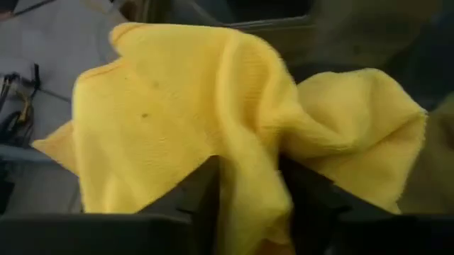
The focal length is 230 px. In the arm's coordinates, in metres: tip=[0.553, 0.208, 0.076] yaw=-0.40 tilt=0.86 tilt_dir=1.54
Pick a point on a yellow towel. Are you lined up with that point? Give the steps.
Yellow towel: pixel (213, 106)
Where the gripper would land if lowered straight down: (250, 169)
Error right in the image ≈ -0.008 m
Error up in the image ≈ 0.023 m
Image right, in the arm's axes = (cos(yaw), sin(yaw)) = (cos(-0.40), sin(-0.40)) = (0.921, -0.389)
Image up, in the arm's axes = (-sin(yaw), cos(yaw)) = (0.389, 0.921)
Move = error right × image right + error up × image up = -0.008 × (0.921, -0.389) + 0.023 × (0.389, 0.921) = (0.002, 0.024) m
Target = tip + move = (0.553, 0.208) + (0.002, 0.024) = (0.555, 0.232) m
Length of the move = √(0.002² + 0.024²) = 0.024 m
Lined up (within 0.02 m)? 0.024 ≥ 0.02, so no
